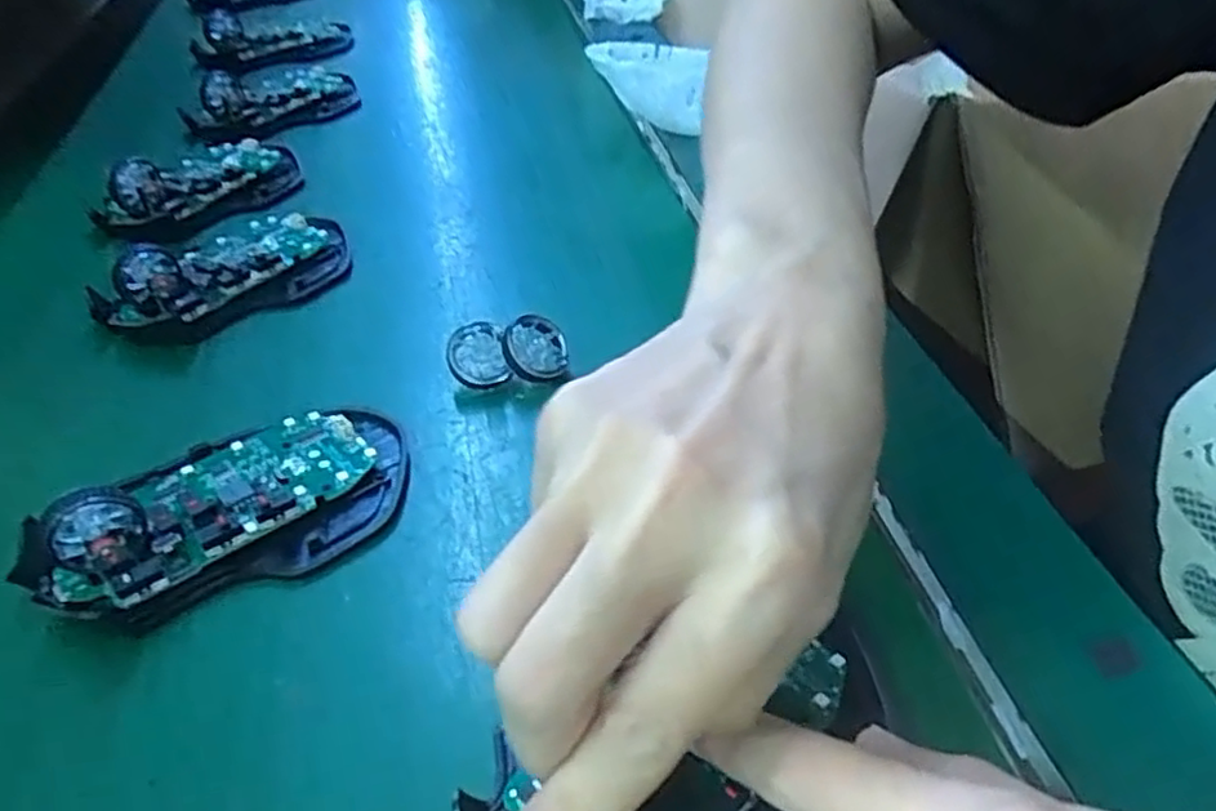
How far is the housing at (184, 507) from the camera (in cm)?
25.6
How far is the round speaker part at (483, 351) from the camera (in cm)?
31.1
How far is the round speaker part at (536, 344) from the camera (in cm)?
31.2
